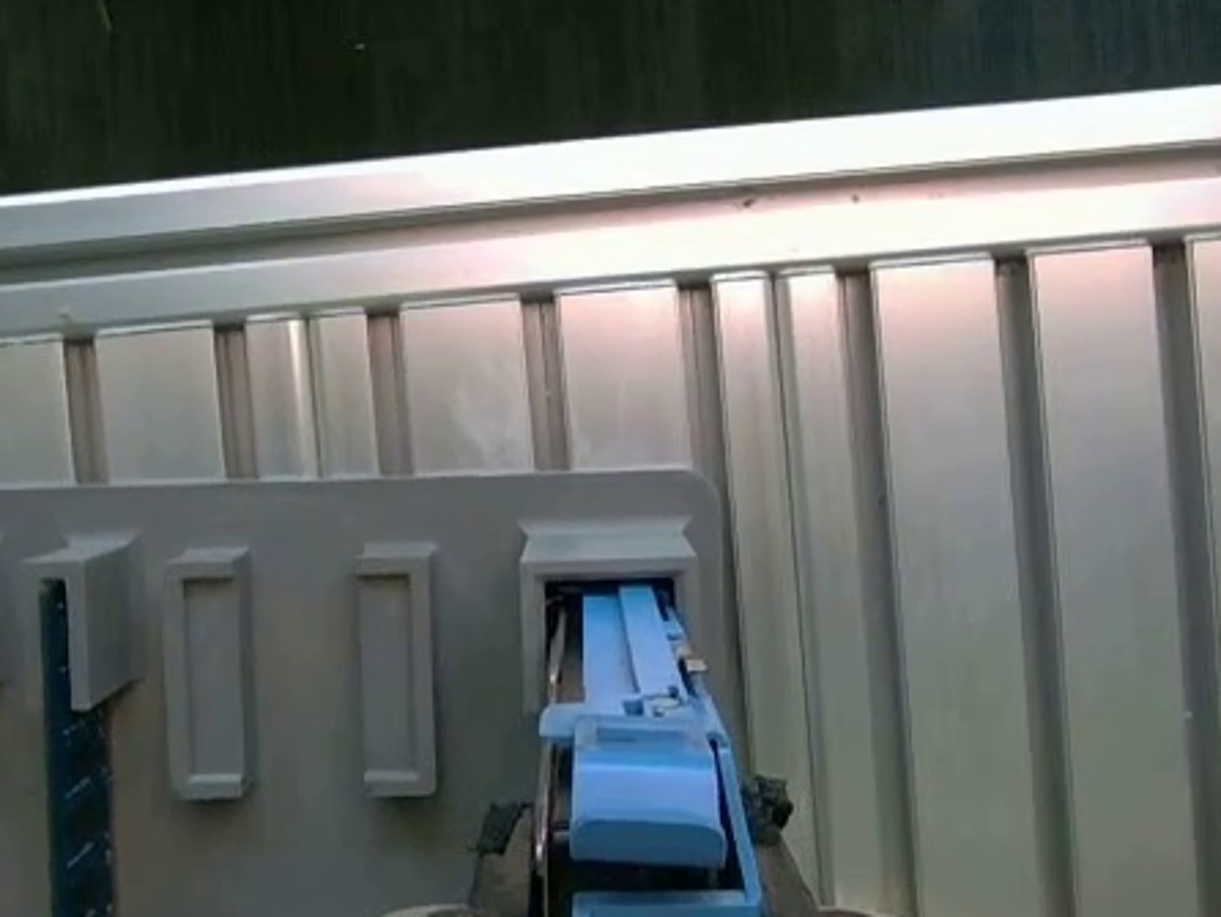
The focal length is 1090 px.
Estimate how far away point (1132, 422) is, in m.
0.271
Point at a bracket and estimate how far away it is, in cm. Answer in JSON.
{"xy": [644, 819], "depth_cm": 11.5}
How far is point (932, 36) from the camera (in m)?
1.091
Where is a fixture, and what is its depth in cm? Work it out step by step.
Location: (398, 546)
Edge pixels: (395, 543), (395, 797)
Size in the image = 797 - 543 = 254 px
True size: about 6.1 cm
Depth = focal length * true size / size in the image = 1090 * 6.1 / 254 = 26.2 cm
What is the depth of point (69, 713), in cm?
25.2
